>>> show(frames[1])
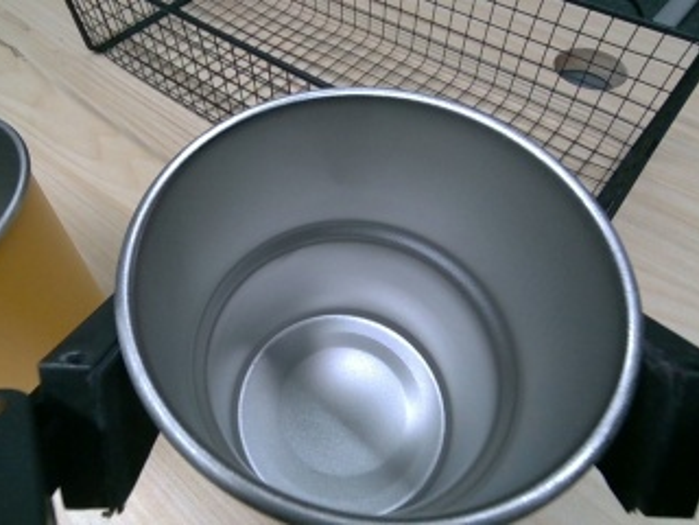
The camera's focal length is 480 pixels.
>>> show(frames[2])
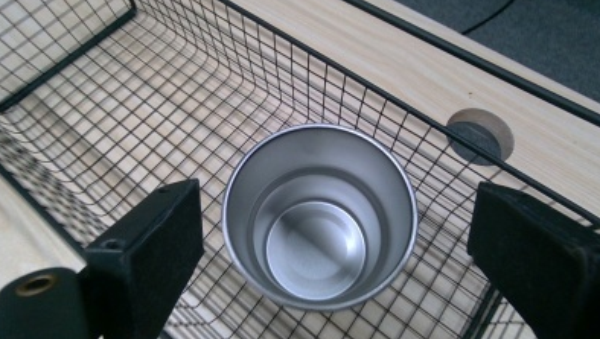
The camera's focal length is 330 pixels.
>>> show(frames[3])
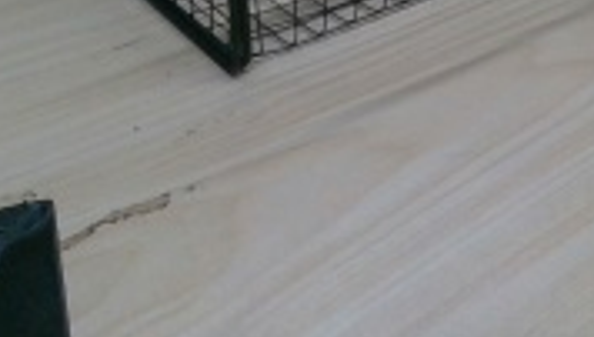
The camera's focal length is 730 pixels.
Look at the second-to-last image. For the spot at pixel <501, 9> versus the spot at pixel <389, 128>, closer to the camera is the spot at pixel <389, 128>.
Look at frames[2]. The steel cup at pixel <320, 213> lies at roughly 177 mm from the camera.
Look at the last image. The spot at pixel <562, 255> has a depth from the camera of 176 mm.
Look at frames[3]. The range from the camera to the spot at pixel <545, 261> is 175 mm.
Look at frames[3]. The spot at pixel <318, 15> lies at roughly 272 mm from the camera.
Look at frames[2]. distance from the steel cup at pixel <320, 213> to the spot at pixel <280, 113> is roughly 106 mm
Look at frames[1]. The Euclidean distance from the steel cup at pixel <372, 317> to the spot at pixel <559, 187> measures 55 mm.
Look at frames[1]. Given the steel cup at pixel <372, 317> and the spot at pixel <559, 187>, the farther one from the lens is the steel cup at pixel <372, 317>.
